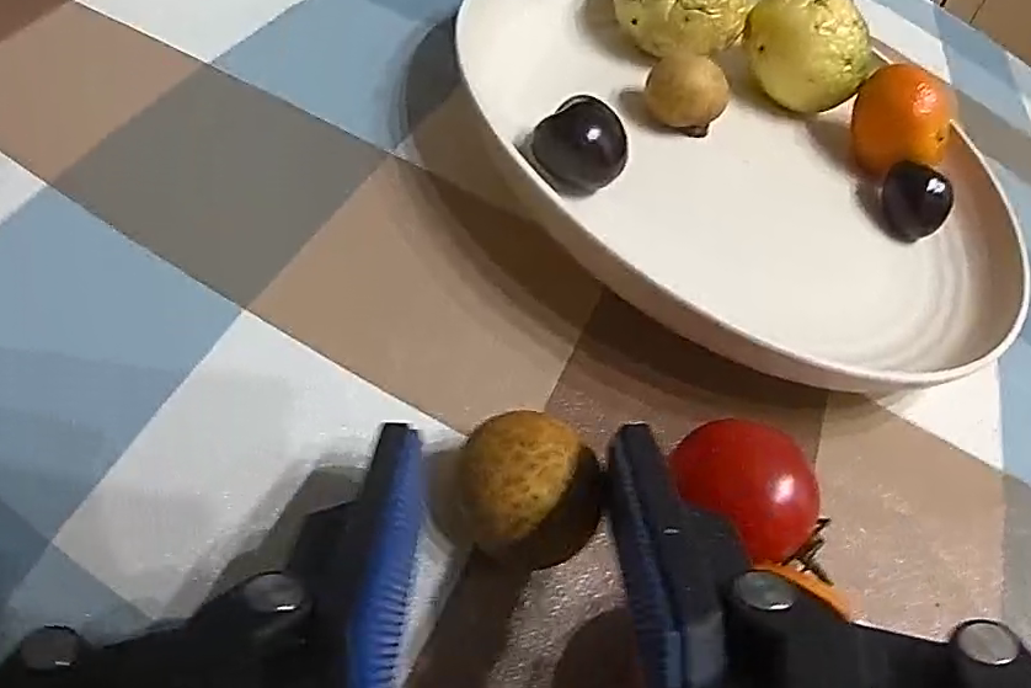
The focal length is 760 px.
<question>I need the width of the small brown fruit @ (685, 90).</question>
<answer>Roughly 2.5 cm.</answer>
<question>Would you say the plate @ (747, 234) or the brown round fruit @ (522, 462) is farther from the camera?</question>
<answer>Probably the plate.</answer>
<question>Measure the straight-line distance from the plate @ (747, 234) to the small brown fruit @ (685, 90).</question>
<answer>Estimated: 4.6 cm.</answer>
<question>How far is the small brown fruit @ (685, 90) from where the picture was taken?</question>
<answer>21.6 cm or so.</answer>
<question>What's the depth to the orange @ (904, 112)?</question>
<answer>22.8 cm, roughly.</answer>
